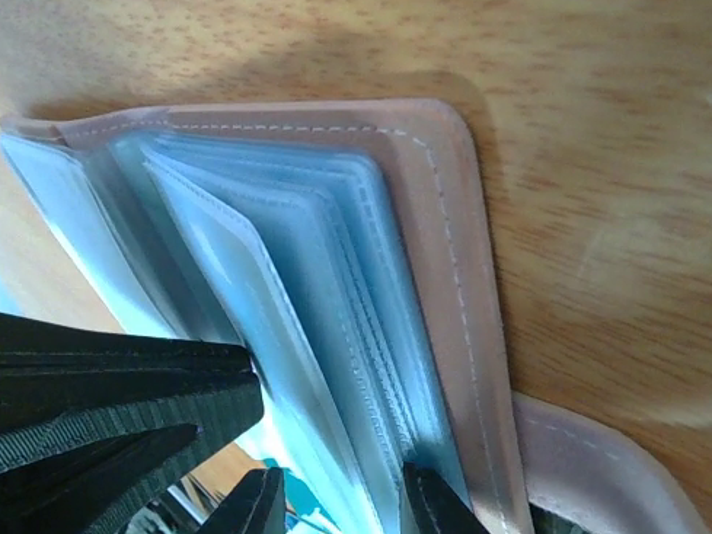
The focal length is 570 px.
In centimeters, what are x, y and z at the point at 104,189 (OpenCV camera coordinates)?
(-5.4, -1.6, 12.1)

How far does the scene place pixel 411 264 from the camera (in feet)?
0.232

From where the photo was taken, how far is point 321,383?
9.8 centimetres

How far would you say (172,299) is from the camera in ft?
0.440

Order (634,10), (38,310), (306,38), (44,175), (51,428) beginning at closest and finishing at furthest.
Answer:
(634,10) < (306,38) < (51,428) < (44,175) < (38,310)

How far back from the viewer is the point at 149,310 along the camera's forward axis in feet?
0.489

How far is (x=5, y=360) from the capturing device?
0.327 feet

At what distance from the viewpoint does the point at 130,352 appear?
0.112 m

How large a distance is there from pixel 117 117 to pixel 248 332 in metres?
0.048

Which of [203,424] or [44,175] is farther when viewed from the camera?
[44,175]

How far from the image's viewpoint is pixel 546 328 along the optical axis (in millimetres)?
67

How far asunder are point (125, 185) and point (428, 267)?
7.8cm

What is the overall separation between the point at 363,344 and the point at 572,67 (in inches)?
1.80

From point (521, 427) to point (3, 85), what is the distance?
16.6 centimetres

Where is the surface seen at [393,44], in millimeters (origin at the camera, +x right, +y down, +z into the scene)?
(4, -22, 59)

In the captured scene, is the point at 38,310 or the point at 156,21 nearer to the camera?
the point at 156,21

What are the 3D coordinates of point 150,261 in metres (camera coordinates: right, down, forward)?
(-0.047, -0.001, 0.130)

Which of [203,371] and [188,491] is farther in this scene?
[188,491]

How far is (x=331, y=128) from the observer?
0.230ft

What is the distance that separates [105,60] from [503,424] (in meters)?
0.094

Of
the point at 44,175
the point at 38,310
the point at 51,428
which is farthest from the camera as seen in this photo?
the point at 38,310

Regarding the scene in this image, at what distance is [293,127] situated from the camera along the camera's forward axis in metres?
0.076

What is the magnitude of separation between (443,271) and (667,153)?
28 mm
